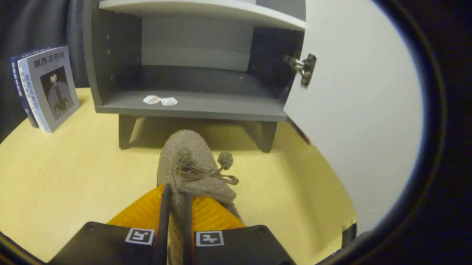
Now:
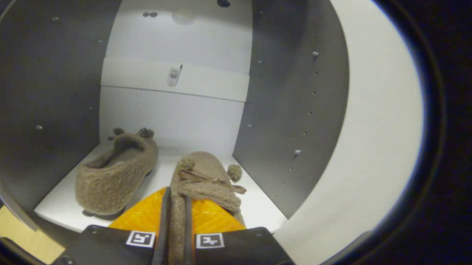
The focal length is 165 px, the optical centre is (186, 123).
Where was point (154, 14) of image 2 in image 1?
out of view
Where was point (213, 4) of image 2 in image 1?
out of view
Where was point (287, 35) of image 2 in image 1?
out of view
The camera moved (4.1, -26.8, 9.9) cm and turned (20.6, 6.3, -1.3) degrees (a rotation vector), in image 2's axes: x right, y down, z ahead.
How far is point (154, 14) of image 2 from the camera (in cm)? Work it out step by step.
In image 1: out of view, so can't triangulate
Estimated depth ≈ 30.8 cm
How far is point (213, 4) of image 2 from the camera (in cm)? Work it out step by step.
In image 1: out of view, so can't triangulate
Estimated depth ≈ 31.4 cm
